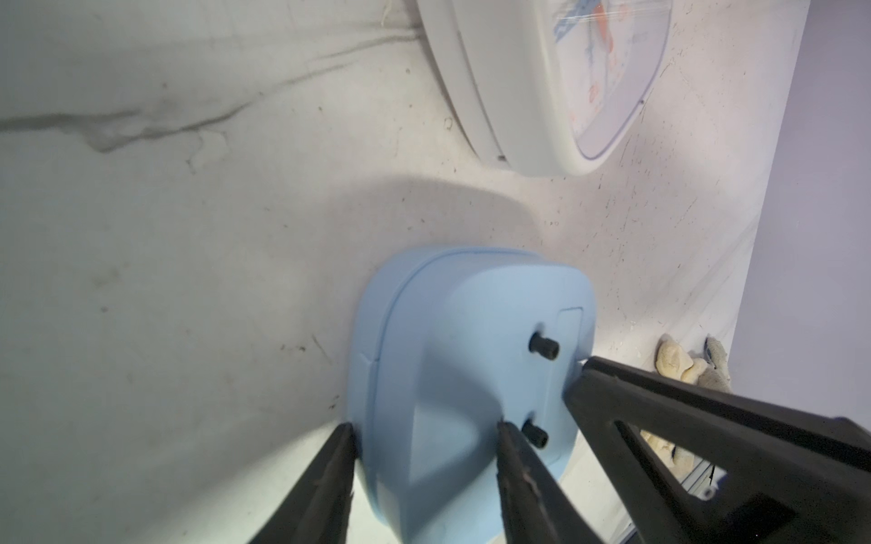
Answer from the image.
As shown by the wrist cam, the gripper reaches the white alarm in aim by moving up.
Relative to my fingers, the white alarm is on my right.
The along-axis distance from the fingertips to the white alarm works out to 3cm.
